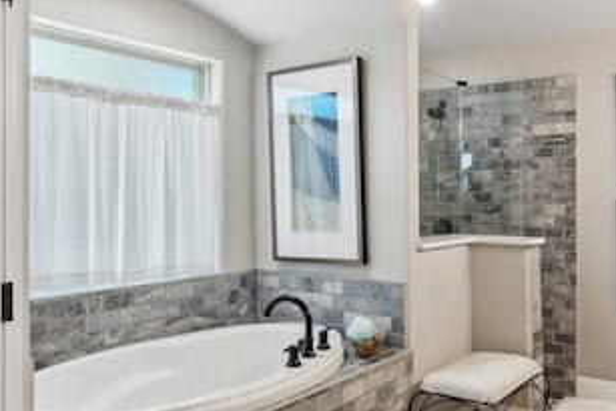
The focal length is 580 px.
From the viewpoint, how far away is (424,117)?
374 cm

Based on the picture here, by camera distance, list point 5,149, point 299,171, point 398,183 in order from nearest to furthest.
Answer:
point 5,149, point 398,183, point 299,171

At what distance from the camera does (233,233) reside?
3691mm

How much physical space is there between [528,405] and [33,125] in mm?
2953

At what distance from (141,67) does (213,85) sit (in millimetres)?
401

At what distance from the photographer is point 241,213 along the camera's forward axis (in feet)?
12.2

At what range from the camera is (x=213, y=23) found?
353 cm

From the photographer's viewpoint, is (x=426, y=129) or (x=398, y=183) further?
(x=426, y=129)

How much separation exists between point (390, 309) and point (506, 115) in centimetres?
180

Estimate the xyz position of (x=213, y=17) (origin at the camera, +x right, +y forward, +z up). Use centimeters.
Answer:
(-50, 349, 108)

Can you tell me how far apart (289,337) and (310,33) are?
1718mm

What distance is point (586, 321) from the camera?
11.9 ft

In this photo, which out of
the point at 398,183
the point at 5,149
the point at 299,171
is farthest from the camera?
the point at 299,171

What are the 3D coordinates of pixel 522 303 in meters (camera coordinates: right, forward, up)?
(1.28, 3.25, -0.59)

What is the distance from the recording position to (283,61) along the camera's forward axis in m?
3.57

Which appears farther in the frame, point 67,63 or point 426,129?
point 426,129

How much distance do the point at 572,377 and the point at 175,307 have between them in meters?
2.55

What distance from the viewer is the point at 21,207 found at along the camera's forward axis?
5.61 feet

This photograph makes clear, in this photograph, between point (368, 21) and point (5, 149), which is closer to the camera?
point (5, 149)

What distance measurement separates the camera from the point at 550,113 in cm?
372

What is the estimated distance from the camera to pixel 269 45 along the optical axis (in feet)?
12.0

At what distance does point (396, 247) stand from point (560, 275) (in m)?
1.48

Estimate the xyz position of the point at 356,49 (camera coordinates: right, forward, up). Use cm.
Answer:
(28, 314, 85)
